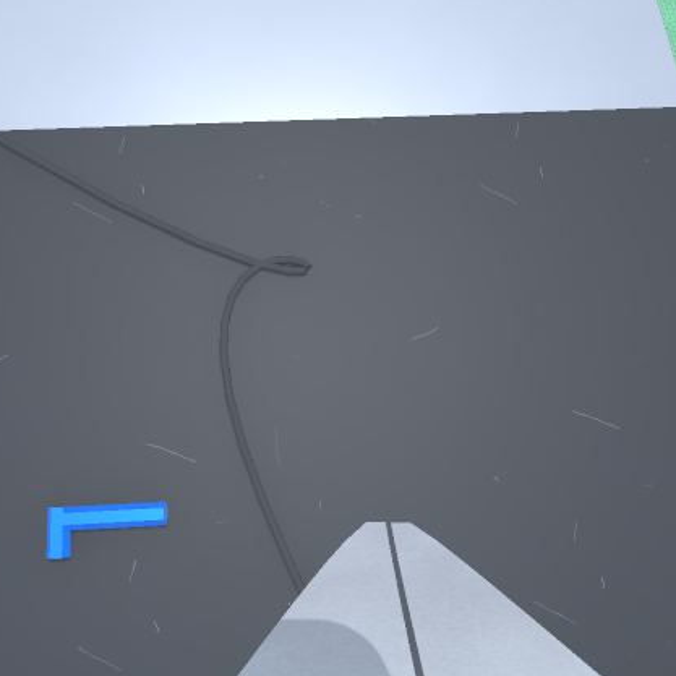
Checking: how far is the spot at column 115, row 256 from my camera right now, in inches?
11.5
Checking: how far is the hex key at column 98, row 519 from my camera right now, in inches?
10.5
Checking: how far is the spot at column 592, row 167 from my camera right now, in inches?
12.6
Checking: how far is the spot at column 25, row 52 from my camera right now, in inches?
12.0
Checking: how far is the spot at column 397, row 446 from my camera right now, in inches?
11.4
